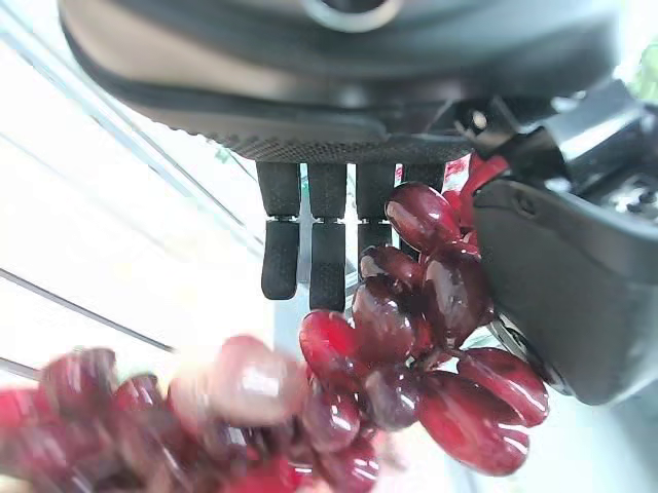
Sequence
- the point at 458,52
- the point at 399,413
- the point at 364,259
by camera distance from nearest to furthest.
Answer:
the point at 458,52 < the point at 399,413 < the point at 364,259

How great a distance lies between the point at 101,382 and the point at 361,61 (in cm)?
8.5

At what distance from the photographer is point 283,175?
12.1 cm

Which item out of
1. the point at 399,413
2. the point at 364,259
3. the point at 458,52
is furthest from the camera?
the point at 364,259

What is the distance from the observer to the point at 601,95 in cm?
4.8

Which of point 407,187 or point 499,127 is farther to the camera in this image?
point 407,187

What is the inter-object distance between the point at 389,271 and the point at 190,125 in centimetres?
5.9

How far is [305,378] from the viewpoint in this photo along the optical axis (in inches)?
2.86

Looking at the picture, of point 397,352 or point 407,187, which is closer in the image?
point 397,352

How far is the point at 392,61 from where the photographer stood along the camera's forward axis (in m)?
0.044

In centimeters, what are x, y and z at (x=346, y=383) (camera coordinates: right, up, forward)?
(0.0, -2.9, 7.1)

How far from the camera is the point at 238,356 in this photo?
0.230ft

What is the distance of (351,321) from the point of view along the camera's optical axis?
8.9cm

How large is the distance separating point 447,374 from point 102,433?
0.074 meters

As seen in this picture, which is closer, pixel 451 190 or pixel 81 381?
pixel 81 381

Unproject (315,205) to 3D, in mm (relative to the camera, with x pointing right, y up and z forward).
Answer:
(-14, 24, 145)

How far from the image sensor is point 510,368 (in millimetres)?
67

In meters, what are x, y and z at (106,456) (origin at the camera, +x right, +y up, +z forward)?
(-0.048, -0.040, 0.062)

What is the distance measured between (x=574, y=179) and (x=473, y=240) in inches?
1.47

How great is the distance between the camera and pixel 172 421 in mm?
66

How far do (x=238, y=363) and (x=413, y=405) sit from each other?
0.039 metres

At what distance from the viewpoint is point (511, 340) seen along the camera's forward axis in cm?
7.7

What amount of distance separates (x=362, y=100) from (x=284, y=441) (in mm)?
71
